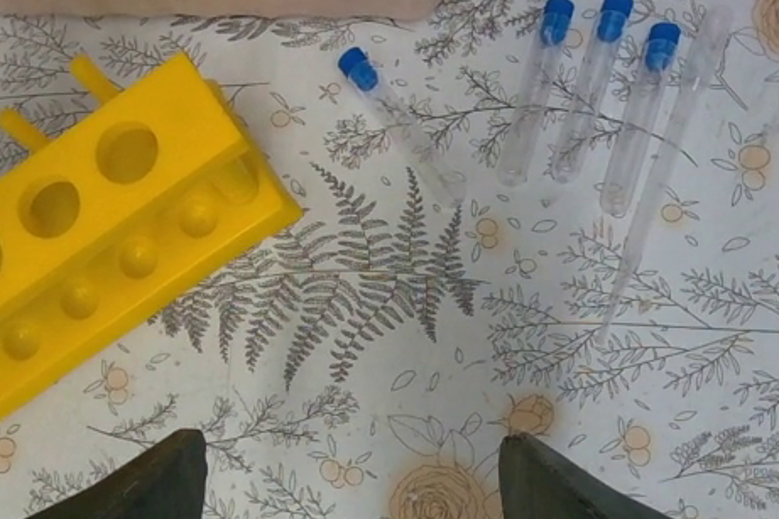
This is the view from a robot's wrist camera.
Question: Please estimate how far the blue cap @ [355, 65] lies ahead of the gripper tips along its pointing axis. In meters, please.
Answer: 0.223 meters.

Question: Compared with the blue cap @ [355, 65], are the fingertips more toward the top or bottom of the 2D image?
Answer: Bottom.

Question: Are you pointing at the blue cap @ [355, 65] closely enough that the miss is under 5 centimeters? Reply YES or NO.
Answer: YES.

